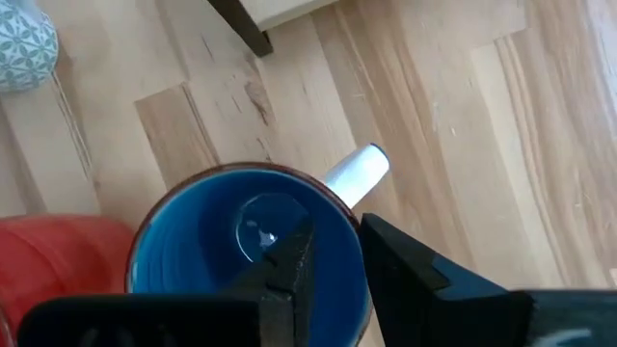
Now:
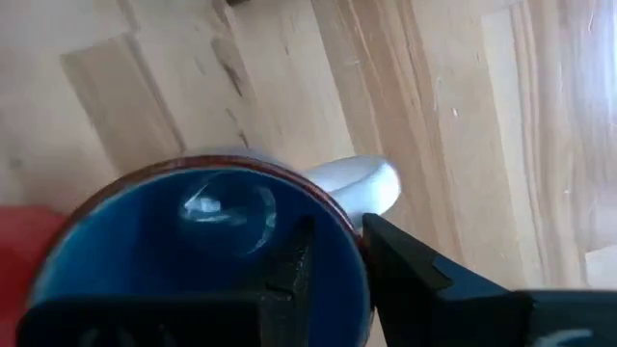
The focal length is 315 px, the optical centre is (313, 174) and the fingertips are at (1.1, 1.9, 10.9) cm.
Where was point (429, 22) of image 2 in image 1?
[423, 58]
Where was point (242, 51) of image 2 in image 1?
[268, 91]
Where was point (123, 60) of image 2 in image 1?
[179, 102]
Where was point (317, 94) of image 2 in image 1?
[330, 122]
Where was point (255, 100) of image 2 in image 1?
[278, 127]
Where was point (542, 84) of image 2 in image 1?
[535, 104]
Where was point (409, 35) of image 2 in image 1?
[406, 70]
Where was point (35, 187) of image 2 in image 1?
[108, 202]
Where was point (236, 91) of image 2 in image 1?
[263, 120]
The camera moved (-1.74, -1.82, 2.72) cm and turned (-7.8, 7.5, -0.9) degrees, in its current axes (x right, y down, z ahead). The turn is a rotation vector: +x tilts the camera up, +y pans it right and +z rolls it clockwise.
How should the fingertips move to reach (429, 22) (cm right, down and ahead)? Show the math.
Match in image 1: (423, 58)
Lens distortion: small
With the camera's turn undone = (423, 58) rotated by (7.8, -7.5, 0.9) degrees = (386, 13)
Parallax in x = 386 − 429 = -43 px
Pixels from centre = 386 − 313 = 73 px
Depth = (focal length × move right − pixels from centre × move ahead) ÷ parallax = (315 × (-1.74) − 73 × 2.72) ÷ (-43) = (-548.1 − 198.56) ÷ (-43) = -746.66 ÷ (-43) = 17.4 cm
Right of the camera = (x − centre x) × depth ÷ focal length = (429 − 313) × 17.4 ÷ 315 = 6.4 cm
Down from the camera = (y − centre y) × depth ÷ focal length = (22 − 174) × 17.4 ÷ 315 = -8.4 cm
Offset = (right, down, depth) − fingertips = (6.4, -8.4, 17.4) − (1.1, 1.9, 10.9) = (5.3, -10.3, 6.5) cm
If I closed now, would that point be between the fingertips? no
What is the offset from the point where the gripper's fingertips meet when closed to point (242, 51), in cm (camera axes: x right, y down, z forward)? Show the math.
Match in image 1: (268, 91)
Lens distortion: small
With the camera's turn undone = (268, 91) rotated by (7.8, -7.5, 0.9) degrees = (223, 39)
Parallax in x = 223 − 242 = -19 px
Pixels from centre = 223 − 313 = -90 px
Depth = (focal length × move right − pixels from centre × move ahead) ÷ parallax = (315 × (-1.74) − (-90) × 2.72) ÷ (-19) = (-548.1 − (-244.8)) ÷ (-19) = -303.3 ÷ (-19) = 16.0 cm
Right of the camera = (x − centre x) × depth ÷ focal length = (242 − 313) × 16.0 ÷ 315 = -3.6 cm
Down from the camera = (y − centre y) × depth ÷ focal length = (51 − 174) × 16.0 ÷ 315 = -6.2 cm
Offset = (right, down, depth) − fingertips = (-3.6, -6.2, 16.0) − (1.1, 1.9, 10.9) = (-4.7, -8.1, 5.1) cm
If I closed now, would that point be between the fingertips? no
